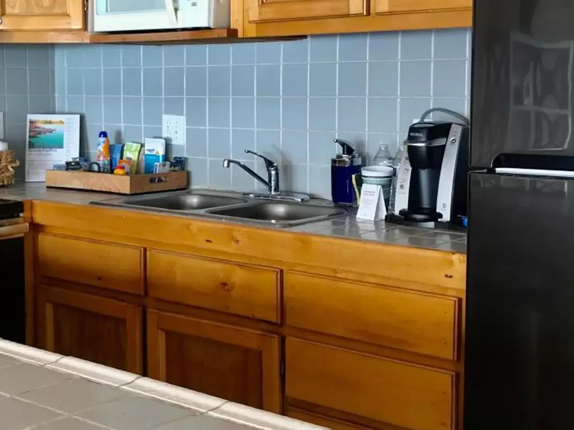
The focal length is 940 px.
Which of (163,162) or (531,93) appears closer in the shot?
(531,93)

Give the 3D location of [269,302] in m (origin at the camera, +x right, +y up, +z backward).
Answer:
(-0.05, -0.24, -2.63)

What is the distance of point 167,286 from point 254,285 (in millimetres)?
332

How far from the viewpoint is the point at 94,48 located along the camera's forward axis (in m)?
3.79

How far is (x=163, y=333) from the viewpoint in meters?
2.88

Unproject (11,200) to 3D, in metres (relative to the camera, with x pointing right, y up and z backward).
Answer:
(-0.92, 0.05, -3.09)

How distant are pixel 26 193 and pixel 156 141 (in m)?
0.56

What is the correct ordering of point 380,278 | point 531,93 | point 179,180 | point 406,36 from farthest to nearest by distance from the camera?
1. point 179,180
2. point 406,36
3. point 380,278
4. point 531,93

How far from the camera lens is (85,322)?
10.1 feet

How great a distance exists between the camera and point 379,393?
2.46 m

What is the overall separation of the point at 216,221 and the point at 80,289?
24.9 inches

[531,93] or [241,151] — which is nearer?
[531,93]

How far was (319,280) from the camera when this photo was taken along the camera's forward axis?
2.52 m

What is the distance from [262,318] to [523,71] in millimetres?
1031

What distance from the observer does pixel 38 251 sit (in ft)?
10.3

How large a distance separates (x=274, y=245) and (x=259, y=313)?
0.21 meters

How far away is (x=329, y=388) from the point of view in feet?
8.37

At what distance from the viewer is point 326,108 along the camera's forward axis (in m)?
3.15

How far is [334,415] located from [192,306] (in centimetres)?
53

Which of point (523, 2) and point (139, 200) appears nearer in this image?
point (523, 2)

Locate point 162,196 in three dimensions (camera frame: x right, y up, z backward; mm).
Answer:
(-441, 67, -3322)

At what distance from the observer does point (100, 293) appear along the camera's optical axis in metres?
3.01

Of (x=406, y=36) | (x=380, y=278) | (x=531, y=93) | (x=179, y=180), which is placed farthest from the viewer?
(x=179, y=180)
